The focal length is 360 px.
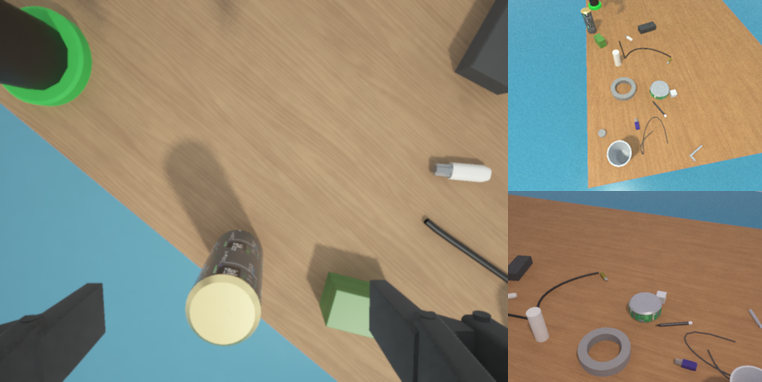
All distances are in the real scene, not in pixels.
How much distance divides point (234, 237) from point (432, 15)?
28.1 centimetres

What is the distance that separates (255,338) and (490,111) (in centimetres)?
126.2

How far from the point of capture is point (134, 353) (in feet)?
4.723

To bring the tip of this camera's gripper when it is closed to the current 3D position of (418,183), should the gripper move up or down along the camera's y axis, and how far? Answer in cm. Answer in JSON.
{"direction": "up", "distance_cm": 5.3}

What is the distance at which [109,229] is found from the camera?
1.373 metres

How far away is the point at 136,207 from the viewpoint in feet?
1.245

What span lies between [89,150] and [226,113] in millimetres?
147

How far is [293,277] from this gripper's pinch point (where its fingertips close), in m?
0.250

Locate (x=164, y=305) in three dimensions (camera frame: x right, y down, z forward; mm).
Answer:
(-347, 442, 1407)

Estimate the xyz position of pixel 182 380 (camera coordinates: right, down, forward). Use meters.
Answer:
(-0.287, 0.753, 1.448)

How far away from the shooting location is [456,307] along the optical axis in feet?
1.249

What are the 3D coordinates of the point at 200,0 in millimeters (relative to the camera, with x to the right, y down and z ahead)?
(-52, -183, 349)

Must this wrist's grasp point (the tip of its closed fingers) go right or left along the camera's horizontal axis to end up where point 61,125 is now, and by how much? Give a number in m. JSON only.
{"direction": "left", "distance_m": 0.190}

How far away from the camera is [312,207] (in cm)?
37.2

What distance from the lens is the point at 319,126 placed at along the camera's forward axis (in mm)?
361

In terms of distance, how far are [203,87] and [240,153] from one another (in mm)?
75

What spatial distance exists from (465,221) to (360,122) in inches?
5.83

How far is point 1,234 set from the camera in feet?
4.569

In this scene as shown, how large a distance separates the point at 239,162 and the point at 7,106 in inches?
9.58

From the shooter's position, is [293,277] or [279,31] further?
[293,277]

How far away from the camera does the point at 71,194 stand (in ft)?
4.461

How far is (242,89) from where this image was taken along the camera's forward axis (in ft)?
1.176

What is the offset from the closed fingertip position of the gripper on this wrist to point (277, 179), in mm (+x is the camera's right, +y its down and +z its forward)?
(31, -57, 227)
